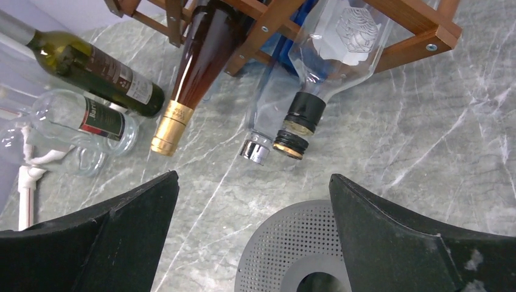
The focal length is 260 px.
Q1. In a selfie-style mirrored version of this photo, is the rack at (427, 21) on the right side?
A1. No

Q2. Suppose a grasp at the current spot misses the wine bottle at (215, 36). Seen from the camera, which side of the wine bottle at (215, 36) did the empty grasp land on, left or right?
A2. Right

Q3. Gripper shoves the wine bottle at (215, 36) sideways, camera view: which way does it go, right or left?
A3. Left

